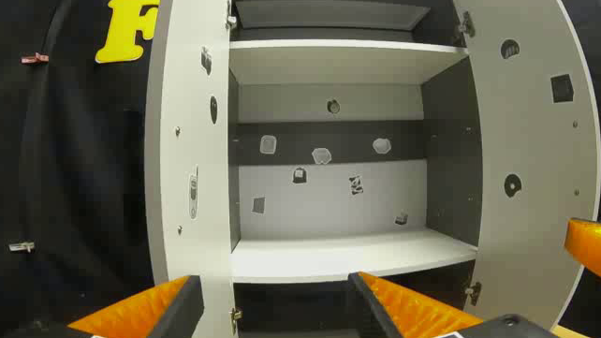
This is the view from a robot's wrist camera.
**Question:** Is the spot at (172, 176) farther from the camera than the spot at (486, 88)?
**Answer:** No.

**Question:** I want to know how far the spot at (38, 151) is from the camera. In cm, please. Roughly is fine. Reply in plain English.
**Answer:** 73cm.

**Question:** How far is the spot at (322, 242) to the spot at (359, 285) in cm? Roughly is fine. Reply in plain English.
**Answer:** Looks like 56cm.

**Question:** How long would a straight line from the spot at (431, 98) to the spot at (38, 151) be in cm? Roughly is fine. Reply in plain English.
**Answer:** That's roughly 123cm.

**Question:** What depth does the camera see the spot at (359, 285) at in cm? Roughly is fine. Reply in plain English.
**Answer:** The spot at (359, 285) sits about 14cm away.

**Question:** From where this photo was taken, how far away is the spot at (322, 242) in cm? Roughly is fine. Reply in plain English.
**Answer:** Roughly 69cm from the viewpoint.

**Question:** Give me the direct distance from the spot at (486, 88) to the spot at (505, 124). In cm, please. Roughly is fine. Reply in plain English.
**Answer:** Straight line: 9cm.

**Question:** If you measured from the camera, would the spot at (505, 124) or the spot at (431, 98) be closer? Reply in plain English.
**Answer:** It's the spot at (505, 124).

